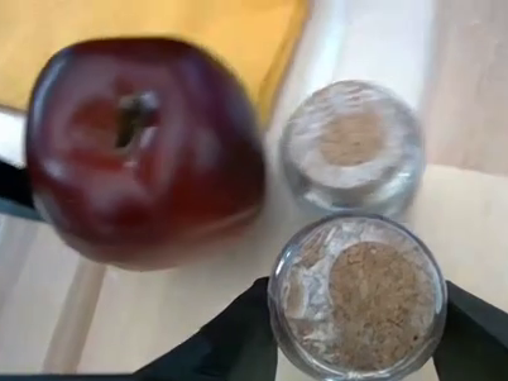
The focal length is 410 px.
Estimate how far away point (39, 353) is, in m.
0.16
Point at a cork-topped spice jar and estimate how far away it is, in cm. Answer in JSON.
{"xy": [359, 300], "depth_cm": 7.9}
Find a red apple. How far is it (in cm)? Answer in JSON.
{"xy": [142, 149], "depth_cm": 9.7}
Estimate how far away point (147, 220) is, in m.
0.10
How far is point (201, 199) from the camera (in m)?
0.10
